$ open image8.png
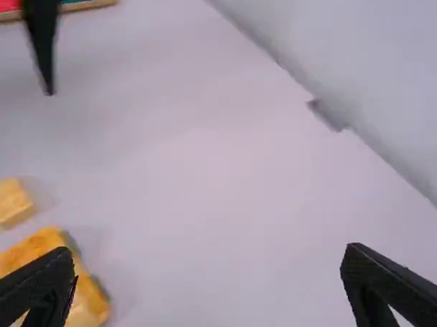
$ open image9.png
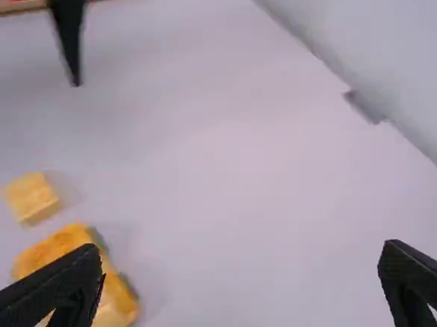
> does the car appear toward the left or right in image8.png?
left
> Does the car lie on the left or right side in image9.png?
left
